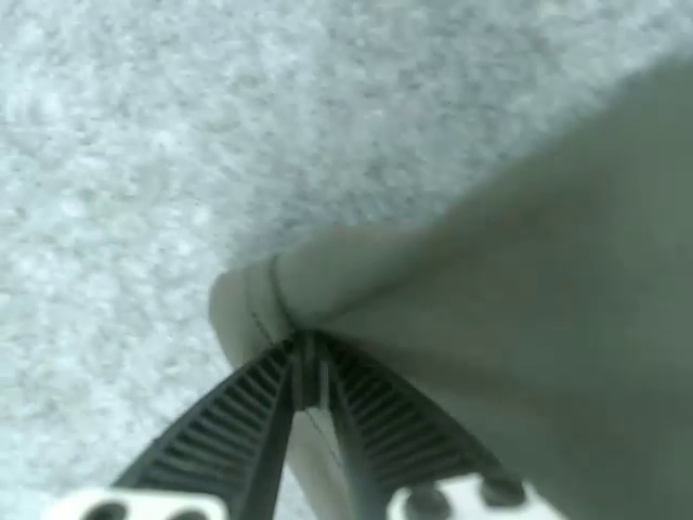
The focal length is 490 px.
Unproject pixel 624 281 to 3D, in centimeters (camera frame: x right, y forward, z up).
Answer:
(6.4, 11.3, -0.4)

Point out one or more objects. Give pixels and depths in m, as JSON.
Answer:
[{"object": "olive shirt", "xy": [520, 282], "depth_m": 0.116}]

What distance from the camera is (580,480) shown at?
121 mm

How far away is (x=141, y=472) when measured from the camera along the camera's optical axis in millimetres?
81

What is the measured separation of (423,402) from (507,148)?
2.44 inches

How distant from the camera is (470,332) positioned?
4.70 inches

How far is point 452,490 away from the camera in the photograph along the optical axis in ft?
0.245

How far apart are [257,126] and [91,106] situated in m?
0.043

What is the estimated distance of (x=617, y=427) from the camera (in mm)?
118

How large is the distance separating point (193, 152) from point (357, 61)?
0.046m

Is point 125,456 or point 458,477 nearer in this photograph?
point 458,477

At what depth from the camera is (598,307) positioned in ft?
0.377

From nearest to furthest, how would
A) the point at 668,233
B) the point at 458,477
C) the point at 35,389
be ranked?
the point at 458,477 → the point at 668,233 → the point at 35,389

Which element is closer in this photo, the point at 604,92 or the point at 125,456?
the point at 604,92

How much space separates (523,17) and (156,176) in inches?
3.78

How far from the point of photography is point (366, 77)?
11.7 cm

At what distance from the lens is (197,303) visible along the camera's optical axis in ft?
0.421

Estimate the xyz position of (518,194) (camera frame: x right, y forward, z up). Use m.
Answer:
(0.040, 0.114, 0.016)
